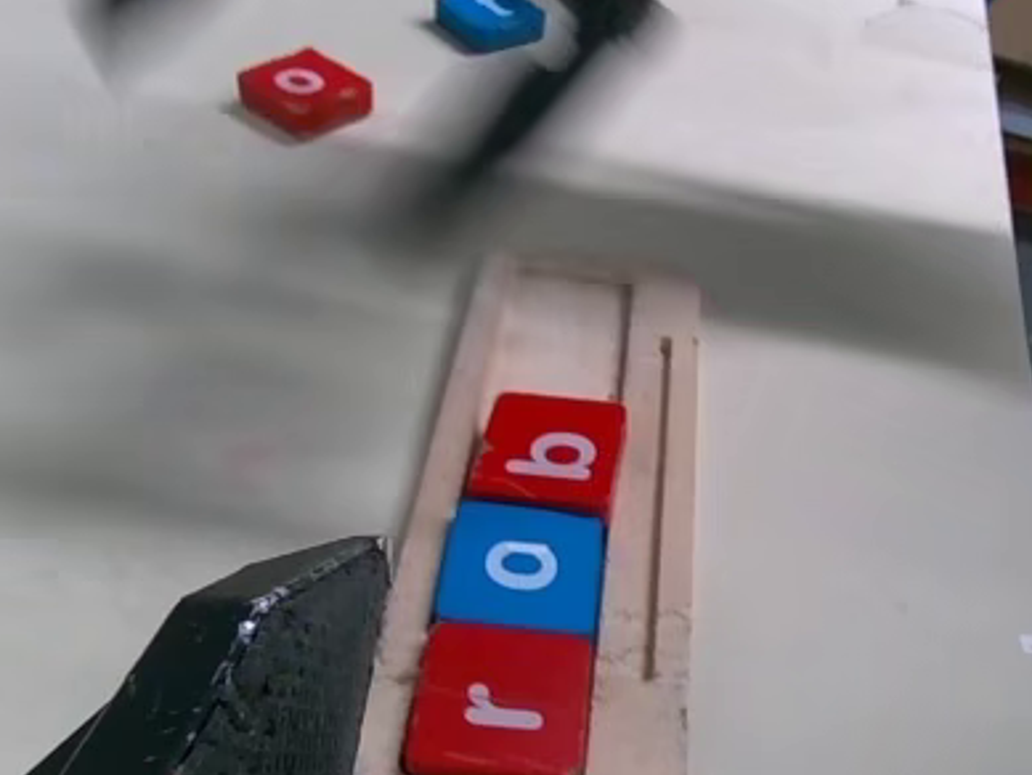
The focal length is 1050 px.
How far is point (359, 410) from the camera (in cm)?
24.6
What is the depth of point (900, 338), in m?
0.301
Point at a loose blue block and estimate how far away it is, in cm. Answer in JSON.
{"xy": [489, 19], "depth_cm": 37.3}
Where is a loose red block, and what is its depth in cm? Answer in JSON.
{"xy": [306, 94], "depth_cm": 31.7}
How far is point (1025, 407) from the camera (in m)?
0.290
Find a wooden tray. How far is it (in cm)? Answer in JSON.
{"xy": [603, 338], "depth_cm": 27.4}
